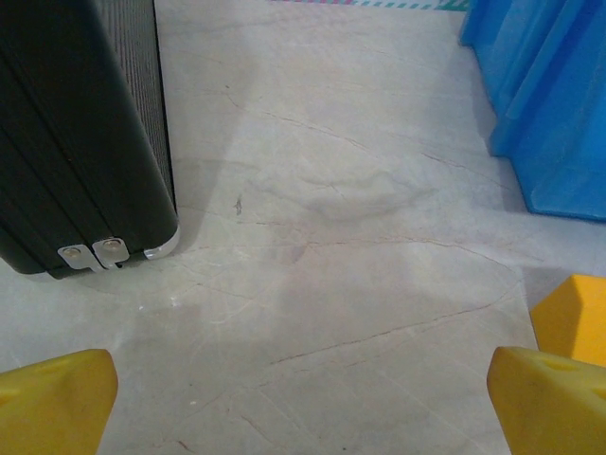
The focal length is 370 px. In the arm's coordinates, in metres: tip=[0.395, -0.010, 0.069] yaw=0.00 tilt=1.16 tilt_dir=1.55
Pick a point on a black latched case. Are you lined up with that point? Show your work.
Black latched case: pixel (87, 194)
Spot straight below the gripper: (294, 420)
Offset right in the picture ≈ -0.069 m
Offset up in the picture ≈ 0.053 m
Picture right, in the arm's axes = (cos(yaw), sin(yaw)) = (cos(0.00), sin(0.00)) = (1.000, 0.000)
Picture up, in the arm's axes = (-sin(yaw), cos(yaw)) = (0.000, 1.000)
Move = offset right * picture right + offset up * picture up = -0.069 * (1.000, 0.000) + 0.053 * (0.000, 1.000) = (-0.069, 0.053) m
New position = tip + move = (0.395, -0.010) + (-0.069, 0.053) = (0.326, 0.043) m
Distance to move = sqrt((-0.069)^2 + 0.053^2) = 0.087 m
Lined up (within 0.02 m)? 0.087 >= 0.02, so no
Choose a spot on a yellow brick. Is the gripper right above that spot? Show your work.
Yellow brick: pixel (569, 319)
Spot straight below the gripper: (294, 420)
Offset right in the picture ≈ 0.100 m
Offset up in the picture ≈ 0.028 m
Picture right, in the arm's axes = (cos(yaw), sin(yaw)) = (cos(0.00), sin(0.00)) = (1.000, 0.000)
Picture up, in the arm's axes = (-sin(yaw), cos(yaw)) = (0.000, 1.000)
Move = offset right * picture right + offset up * picture up = 0.100 * (1.000, 0.000) + 0.028 * (0.000, 1.000) = (0.100, 0.028) m
New position = tip + move = (0.395, -0.010) + (0.100, 0.028) = (0.495, 0.018) m
Distance to move = sqrt(0.100^2 + 0.028^2) = 0.104 m
Lined up (within 0.02 m)? 0.104 >= 0.02, so no
